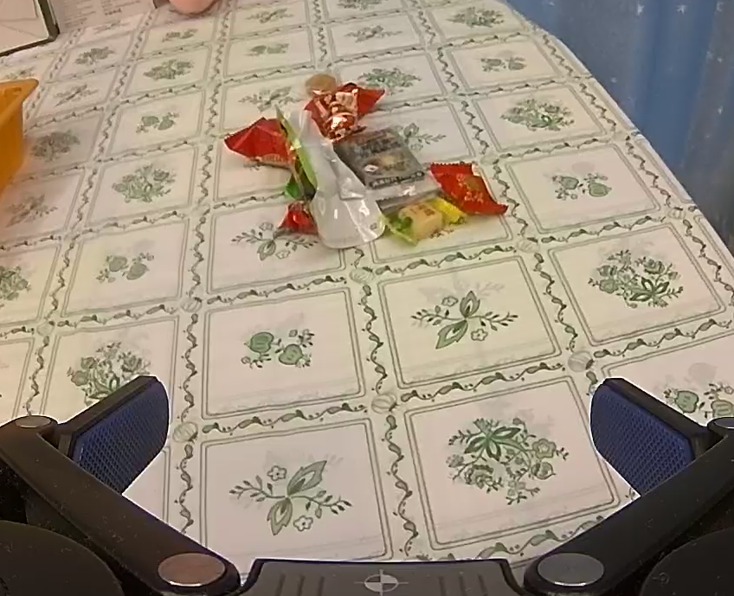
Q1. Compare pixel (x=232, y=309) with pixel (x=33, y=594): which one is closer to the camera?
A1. I'd say pixel (x=33, y=594).

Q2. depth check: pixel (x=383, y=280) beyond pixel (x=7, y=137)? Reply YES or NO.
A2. NO

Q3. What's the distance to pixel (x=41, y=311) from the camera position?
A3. The depth is 15.3 inches.

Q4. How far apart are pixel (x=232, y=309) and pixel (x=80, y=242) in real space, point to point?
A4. The distance is about 5.7 inches.

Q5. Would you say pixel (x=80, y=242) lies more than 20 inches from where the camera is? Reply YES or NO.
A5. NO

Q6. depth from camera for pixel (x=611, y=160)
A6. It's 16.7 inches away.

